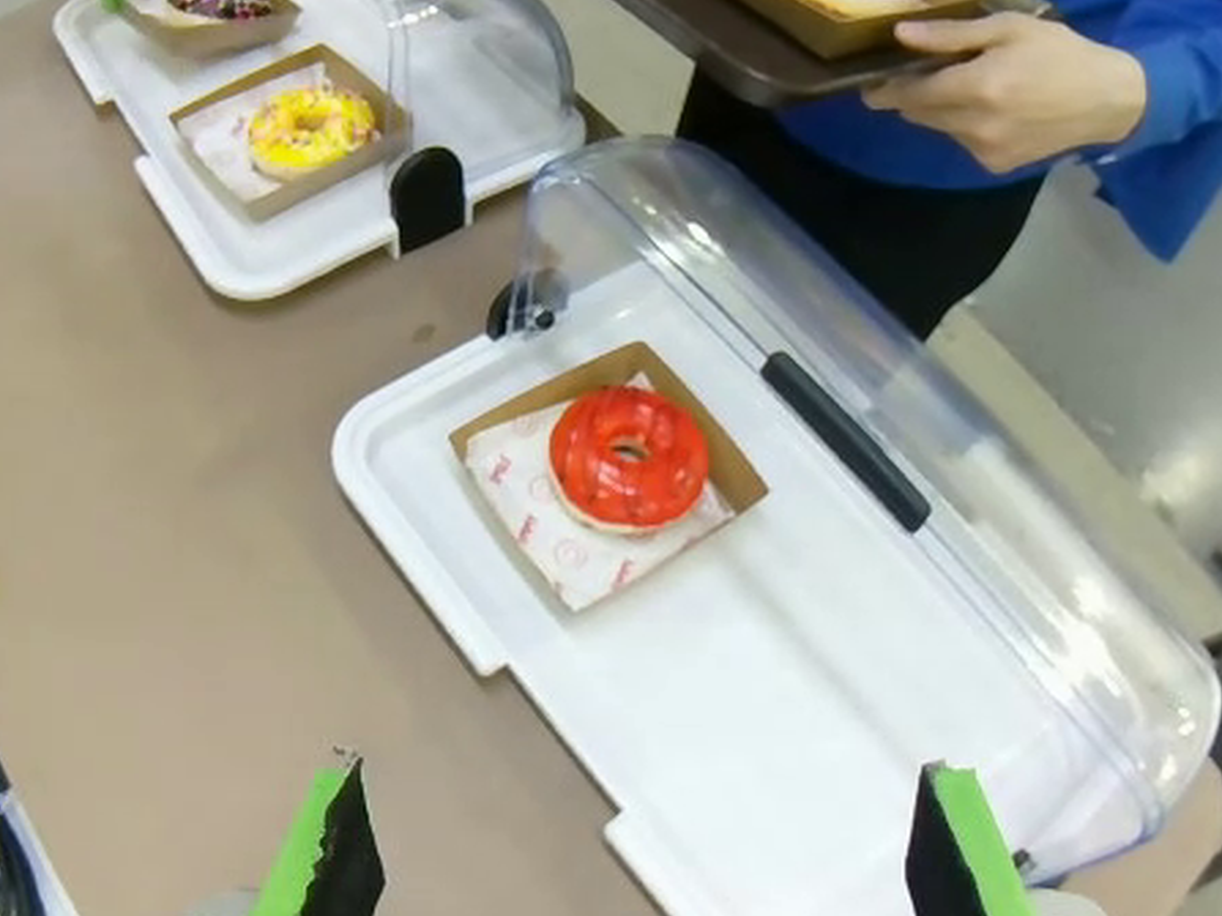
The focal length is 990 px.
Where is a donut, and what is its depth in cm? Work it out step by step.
Pixel: (630, 460)
Edges: (550, 459), (706, 459)
Span in pixels = 706 - 550 = 156 px
Real span ~ 9.0 cm
Depth = focal length * real span / span in pixels = 990 * 9.0 / 156 = 57.1 cm
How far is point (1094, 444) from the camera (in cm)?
186.4
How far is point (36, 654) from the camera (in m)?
0.491
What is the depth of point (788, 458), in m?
0.613
